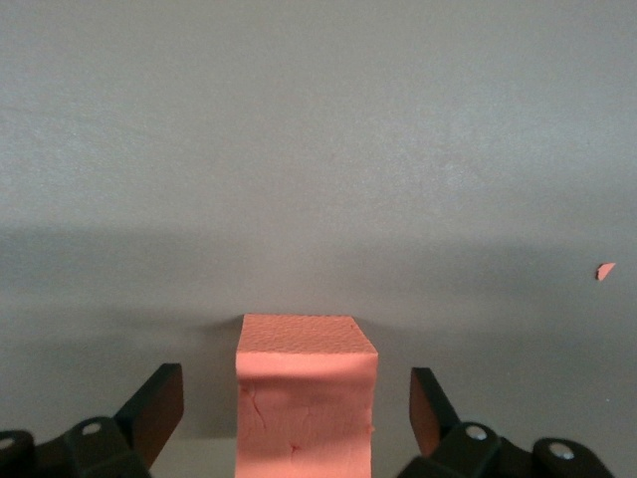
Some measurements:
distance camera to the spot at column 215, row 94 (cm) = 19.2
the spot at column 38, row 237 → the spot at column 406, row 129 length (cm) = 19.4
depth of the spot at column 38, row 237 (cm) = 18.8
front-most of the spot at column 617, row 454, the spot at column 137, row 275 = spot at column 137, row 275
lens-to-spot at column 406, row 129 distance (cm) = 20.6
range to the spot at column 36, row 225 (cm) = 18.8
